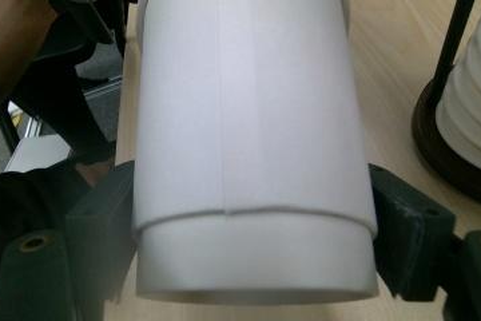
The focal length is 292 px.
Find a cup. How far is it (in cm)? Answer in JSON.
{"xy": [252, 134], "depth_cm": 5.7}
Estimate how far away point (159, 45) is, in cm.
7.2
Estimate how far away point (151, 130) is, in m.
0.067
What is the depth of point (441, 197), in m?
0.162
